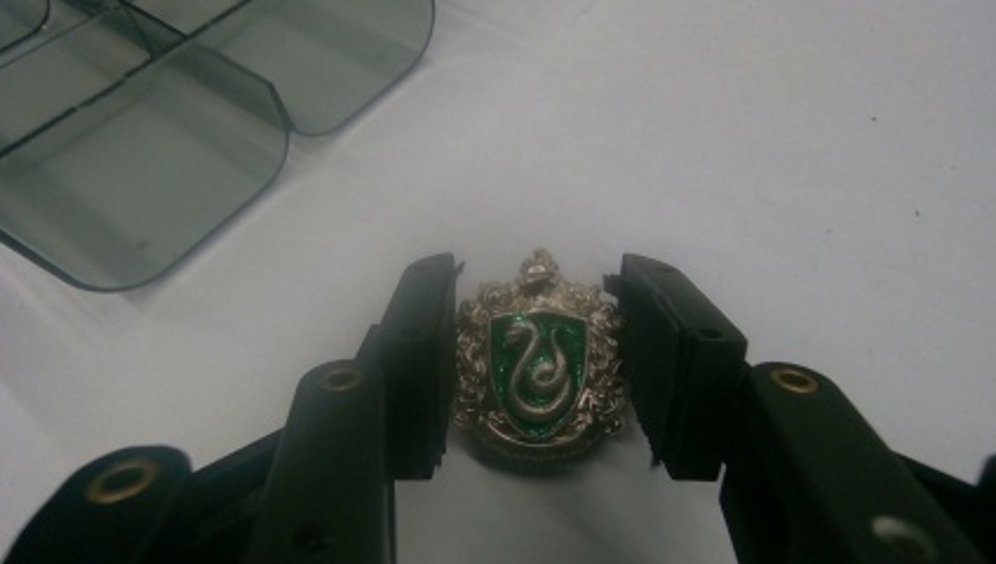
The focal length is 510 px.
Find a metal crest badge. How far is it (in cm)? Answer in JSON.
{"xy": [541, 395], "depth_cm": 8.5}
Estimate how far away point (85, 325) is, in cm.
11.7
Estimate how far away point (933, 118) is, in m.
0.149
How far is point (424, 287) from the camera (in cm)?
8.9
